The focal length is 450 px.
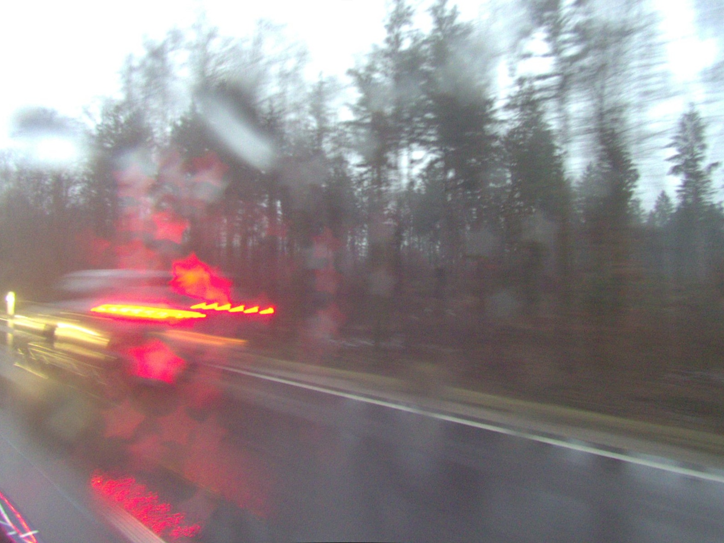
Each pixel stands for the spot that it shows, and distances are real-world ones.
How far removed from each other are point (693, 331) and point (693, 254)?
2830 millimetres

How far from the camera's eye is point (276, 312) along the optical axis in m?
4.47

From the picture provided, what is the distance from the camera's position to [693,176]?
58.1 ft

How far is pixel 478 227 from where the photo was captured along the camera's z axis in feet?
57.0

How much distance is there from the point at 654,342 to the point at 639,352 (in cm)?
983

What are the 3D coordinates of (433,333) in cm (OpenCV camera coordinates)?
(177, 151, 1130)

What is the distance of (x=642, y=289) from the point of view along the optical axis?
11581 mm

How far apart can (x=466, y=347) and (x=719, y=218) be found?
34.5ft

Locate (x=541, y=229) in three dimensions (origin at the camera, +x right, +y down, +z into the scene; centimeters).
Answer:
(463, -105, 1179)

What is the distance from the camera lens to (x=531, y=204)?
13.4 m

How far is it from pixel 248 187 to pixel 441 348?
17.7 m

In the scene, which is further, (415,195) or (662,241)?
(415,195)

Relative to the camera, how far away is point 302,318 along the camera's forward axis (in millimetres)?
4727

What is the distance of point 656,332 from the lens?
16341mm

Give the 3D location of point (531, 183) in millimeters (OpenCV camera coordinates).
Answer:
(4524, -2310, 12246)

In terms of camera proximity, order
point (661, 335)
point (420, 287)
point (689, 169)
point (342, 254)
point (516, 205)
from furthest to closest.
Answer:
1. point (342, 254)
2. point (420, 287)
3. point (689, 169)
4. point (661, 335)
5. point (516, 205)

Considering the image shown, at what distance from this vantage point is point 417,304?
38.9 ft

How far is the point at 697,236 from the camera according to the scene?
17621mm

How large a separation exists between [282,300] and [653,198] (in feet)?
46.0

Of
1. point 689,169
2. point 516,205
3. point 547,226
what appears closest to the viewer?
point 547,226

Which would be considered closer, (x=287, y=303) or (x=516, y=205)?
(x=287, y=303)

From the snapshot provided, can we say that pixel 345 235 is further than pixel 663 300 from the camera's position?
Yes

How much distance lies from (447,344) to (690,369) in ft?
32.8
